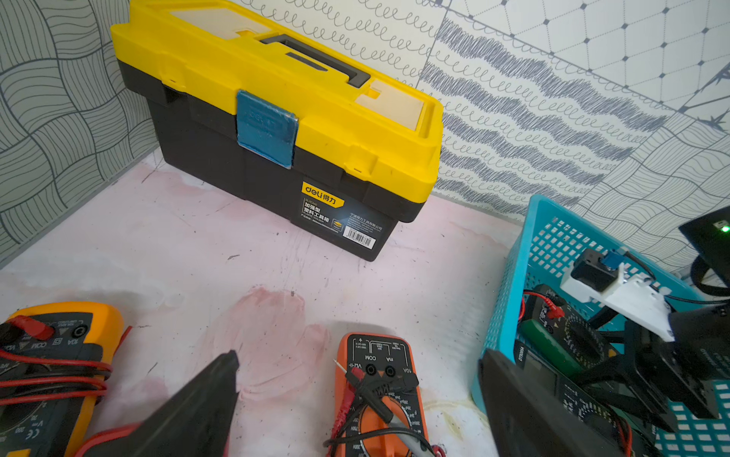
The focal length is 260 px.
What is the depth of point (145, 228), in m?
0.298
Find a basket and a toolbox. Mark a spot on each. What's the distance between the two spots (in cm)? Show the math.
Basket: pixel (556, 234), depth ≈ 42.9 cm
Toolbox: pixel (277, 119), depth ≈ 25.0 cm
Gap across the image ≈ 42.5 cm
Depth gap = 42.9 - 25.0 = 17.9 cm
Straight-line distance = √(gap across the image² + depth gap²) = √(42.5² + 17.9²) = 46.1 cm
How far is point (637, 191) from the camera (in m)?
0.517
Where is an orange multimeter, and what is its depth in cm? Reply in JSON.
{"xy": [381, 354], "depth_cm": 25.0}
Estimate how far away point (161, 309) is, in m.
0.250
